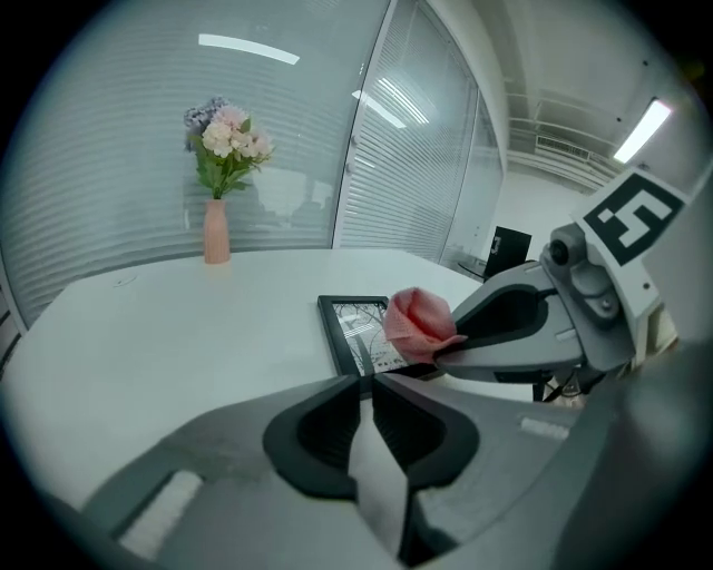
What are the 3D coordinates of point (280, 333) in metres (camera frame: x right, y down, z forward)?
(-0.086, 0.052, 0.173)

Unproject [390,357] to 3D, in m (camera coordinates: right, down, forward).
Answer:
(0.033, 0.072, 0.160)

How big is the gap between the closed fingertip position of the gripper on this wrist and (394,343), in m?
0.023

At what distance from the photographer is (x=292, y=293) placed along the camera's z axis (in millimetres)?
254

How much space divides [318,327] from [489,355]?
17.1 cm

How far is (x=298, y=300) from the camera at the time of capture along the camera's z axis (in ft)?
0.789

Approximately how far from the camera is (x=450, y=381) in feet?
0.509

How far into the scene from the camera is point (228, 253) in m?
0.312

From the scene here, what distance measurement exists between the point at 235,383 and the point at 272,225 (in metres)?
0.429

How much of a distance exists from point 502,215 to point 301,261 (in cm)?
371.0

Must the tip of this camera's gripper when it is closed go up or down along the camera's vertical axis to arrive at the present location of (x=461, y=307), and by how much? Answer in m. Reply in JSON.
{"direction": "up", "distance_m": 0.035}

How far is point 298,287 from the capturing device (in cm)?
27.4

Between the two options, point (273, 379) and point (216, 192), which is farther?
point (216, 192)

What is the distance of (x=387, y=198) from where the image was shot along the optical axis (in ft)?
2.159

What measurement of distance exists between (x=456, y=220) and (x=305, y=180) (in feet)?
4.344

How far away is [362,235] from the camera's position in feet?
2.168

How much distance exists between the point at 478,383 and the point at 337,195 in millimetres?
587

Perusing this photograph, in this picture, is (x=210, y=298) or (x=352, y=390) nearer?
(x=352, y=390)

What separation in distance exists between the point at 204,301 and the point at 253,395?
0.162 meters

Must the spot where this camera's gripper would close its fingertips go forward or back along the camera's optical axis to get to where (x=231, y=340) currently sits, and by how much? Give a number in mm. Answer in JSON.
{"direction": "forward", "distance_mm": 34}

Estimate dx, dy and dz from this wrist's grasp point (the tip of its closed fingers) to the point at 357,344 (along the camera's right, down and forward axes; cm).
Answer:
(-0.9, 0.7, 5.9)

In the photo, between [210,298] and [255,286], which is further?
[255,286]

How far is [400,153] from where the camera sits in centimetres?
58.9

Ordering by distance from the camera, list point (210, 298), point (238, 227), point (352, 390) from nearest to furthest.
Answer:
point (352, 390) → point (210, 298) → point (238, 227)

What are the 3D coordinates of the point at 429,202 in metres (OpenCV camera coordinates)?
(0.418, -0.499, 0.884)

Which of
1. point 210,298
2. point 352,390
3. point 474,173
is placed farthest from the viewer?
point 474,173

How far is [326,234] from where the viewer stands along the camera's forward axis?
0.556 m
